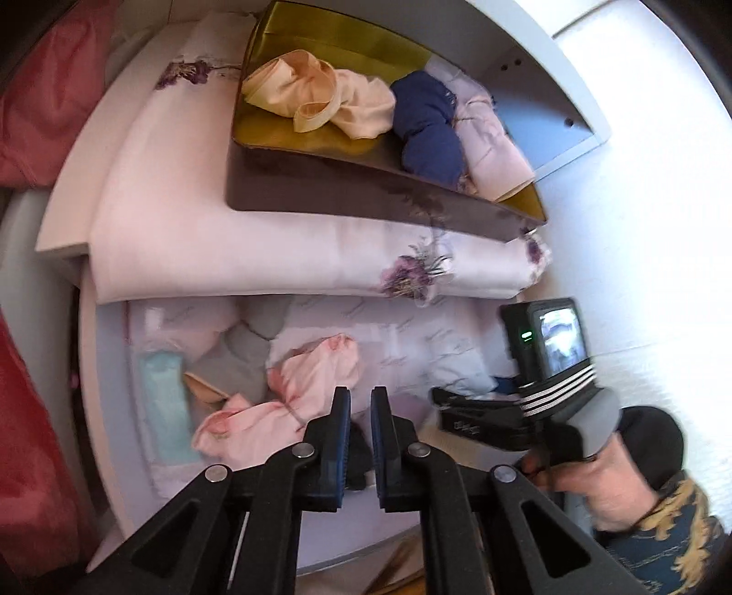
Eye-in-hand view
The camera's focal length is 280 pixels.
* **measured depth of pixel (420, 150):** 7.3 in
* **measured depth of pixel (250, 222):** 5.9 in
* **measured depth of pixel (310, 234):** 6.6 in
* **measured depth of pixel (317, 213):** 6.7 in
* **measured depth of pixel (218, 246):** 5.7 in
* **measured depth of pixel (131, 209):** 4.7 in
